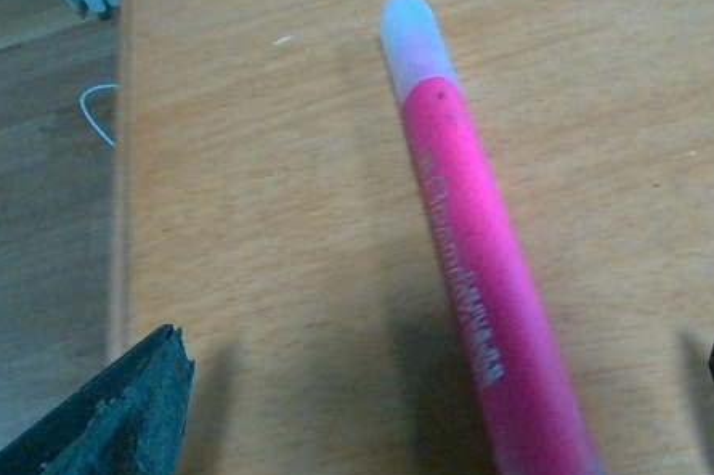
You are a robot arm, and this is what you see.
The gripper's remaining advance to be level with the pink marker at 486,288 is 17 millimeters.
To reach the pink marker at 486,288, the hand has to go right.
